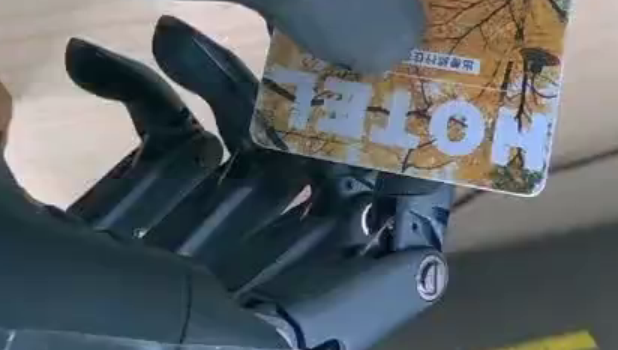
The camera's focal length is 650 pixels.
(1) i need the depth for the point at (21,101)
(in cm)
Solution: ~30.9 centimetres.
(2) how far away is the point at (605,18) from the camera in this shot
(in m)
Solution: ~0.321 metres.
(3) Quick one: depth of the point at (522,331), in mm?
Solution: ~350 millimetres.
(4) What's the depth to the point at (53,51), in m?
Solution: ~0.294 metres.
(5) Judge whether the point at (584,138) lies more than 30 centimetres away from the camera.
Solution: Yes.
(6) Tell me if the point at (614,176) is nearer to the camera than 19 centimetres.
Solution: No.
